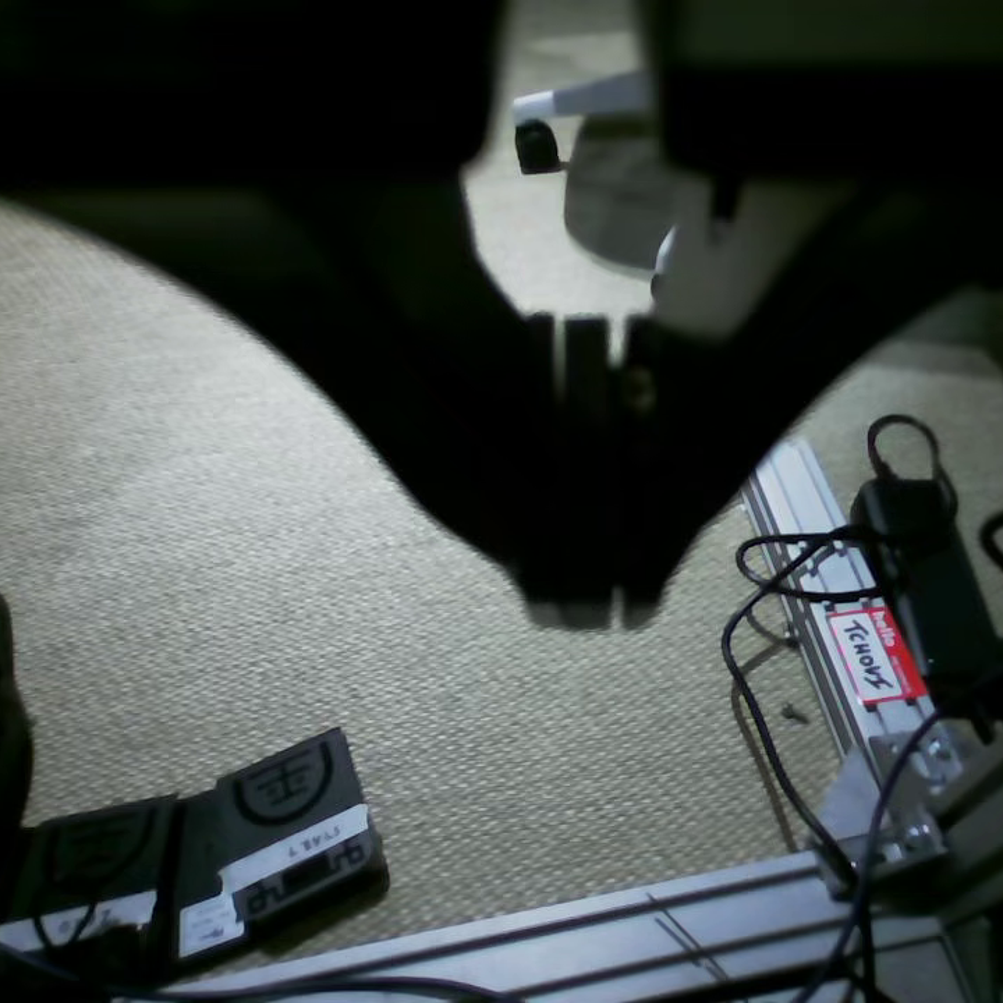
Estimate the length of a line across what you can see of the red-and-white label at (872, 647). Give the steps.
Actual size ≈ 7.5 cm
Endpoints: (857, 609), (894, 699)
Size in pixels = √((894 - 857)² + (699 - 609)²) = 97 px
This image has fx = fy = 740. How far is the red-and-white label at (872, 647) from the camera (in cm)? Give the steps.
Depth = focal length · actual size / size in pixels = 740 · 7.5 / 97 = 57.2 cm
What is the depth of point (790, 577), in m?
0.65
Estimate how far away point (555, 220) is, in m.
1.03
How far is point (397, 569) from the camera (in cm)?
69.5
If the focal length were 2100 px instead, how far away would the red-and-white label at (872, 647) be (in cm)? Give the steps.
Depth = focal length · actual size / size in pixels = 2100 · 7.5 / 97 = 162.4 cm
